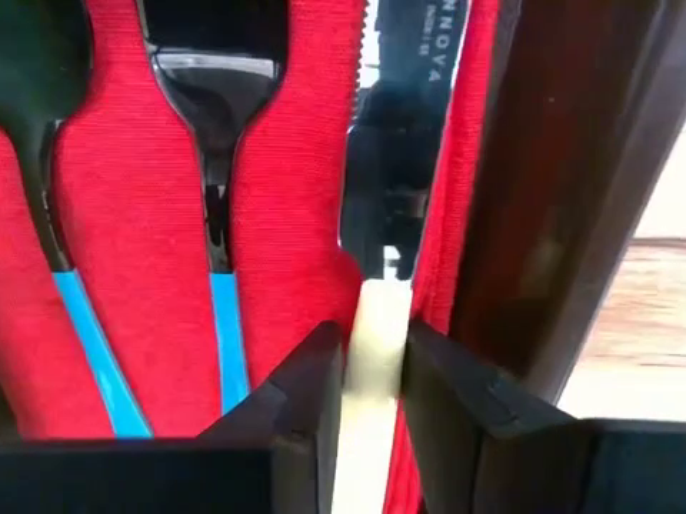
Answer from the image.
Depth estimate for the knife at pixel [398, 129], please.
Answer: Somewhere near 7.9cm.
Compute the norm of the vector from the fork at pixel [207, 99] to the knife at pixel [398, 129].
Answer: Somewhere around 3.3cm.
Compare the depth of point [179, 334] and point [442, 446]; which is closer to the camera?
Answer: Pretty sure it's point [442, 446].
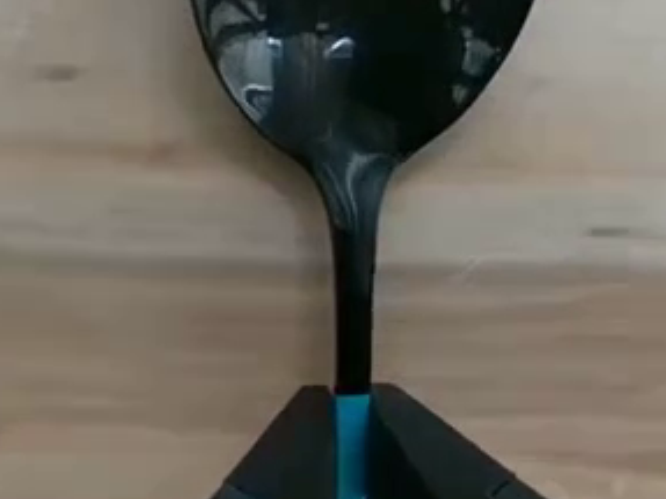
Depth estimate for the spoon at pixel [367, 5], please.
Answer: Somewhere near 9.0cm.
Compute the norm of the vector from the spoon at pixel [367, 5] to point [165, 145].
Answer: Somewhere around 3.2cm.
Compare the depth of point [486, 463] and point [523, 288]; which is closer to the camera?
Answer: Pretty sure it's point [486, 463].
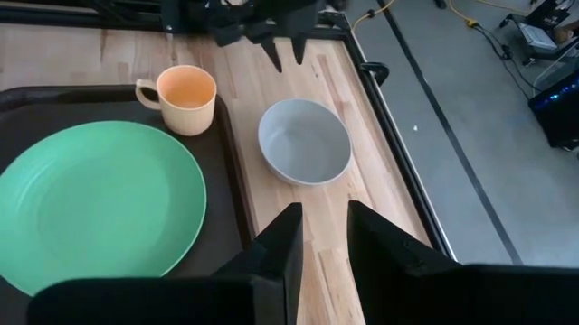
Depth estimate for point [436, 169], please.
Answer: Somewhere near 186.4cm.
Compute the norm of the vector from point [391, 52] to the bowl at pixel [304, 141].
Answer: Somewhere around 202.0cm.
Compare the depth of the bowl at pixel [304, 141] and point [126, 134]; which is closer to the camera?
Answer: Pretty sure it's point [126, 134].
